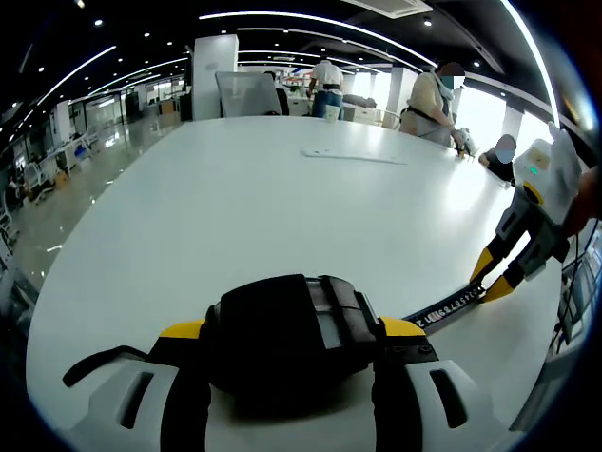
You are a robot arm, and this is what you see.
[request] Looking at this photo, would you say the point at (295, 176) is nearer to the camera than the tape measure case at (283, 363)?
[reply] No.
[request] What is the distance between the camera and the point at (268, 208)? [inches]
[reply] 10.6 in.
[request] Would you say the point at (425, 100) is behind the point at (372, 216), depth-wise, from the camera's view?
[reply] Yes.
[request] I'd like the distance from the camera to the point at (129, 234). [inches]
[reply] 7.7 in.
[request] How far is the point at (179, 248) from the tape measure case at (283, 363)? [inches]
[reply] 7.4 in.
